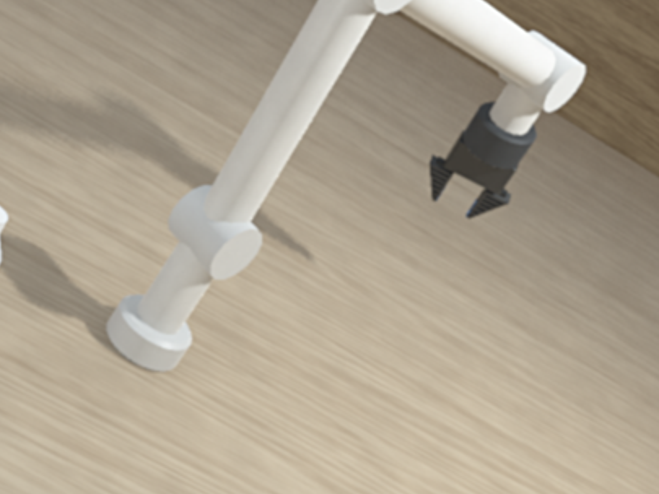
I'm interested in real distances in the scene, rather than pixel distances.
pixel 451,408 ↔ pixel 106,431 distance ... 22.1 inches
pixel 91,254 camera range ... 42.5 inches
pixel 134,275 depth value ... 43.2 inches
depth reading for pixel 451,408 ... 51.1 inches
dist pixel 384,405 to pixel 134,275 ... 12.8 inches
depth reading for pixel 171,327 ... 37.7 inches
